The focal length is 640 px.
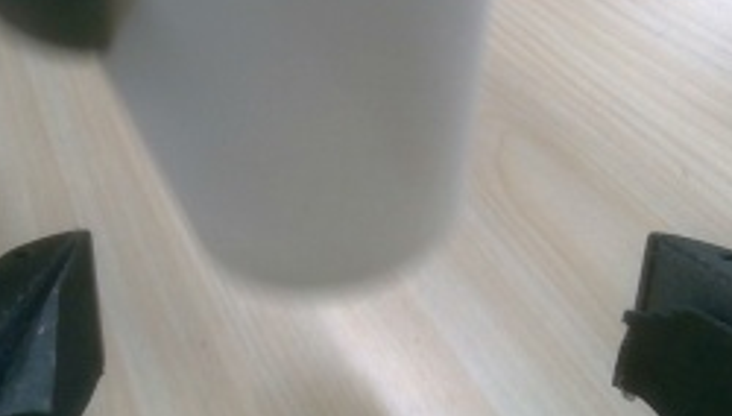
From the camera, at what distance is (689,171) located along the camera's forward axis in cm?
22.7

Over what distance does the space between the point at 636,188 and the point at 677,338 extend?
0.145 m

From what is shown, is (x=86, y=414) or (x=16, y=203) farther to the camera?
(x=16, y=203)

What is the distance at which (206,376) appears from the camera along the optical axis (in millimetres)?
164

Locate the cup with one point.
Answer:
(314,71)

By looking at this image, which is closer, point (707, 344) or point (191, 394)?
point (707, 344)

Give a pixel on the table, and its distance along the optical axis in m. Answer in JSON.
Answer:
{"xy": [595, 57], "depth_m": 0.272}

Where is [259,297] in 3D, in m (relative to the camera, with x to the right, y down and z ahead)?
(-0.031, 0.026, 0.182)

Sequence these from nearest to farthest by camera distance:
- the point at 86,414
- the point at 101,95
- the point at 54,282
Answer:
the point at 54,282
the point at 86,414
the point at 101,95

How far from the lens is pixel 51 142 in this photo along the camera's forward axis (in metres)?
0.223

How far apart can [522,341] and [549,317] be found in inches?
0.45

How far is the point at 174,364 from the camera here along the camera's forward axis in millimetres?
165

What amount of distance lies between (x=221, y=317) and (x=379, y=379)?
0.047 meters

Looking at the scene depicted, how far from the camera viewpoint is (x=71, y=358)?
0.078 meters

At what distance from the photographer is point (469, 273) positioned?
0.631ft

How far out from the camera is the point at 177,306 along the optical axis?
0.583 ft

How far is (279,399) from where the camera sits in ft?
0.527

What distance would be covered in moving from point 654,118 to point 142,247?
0.189m

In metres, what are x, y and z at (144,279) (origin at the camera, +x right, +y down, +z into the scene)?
(-0.066, 0.021, 0.183)
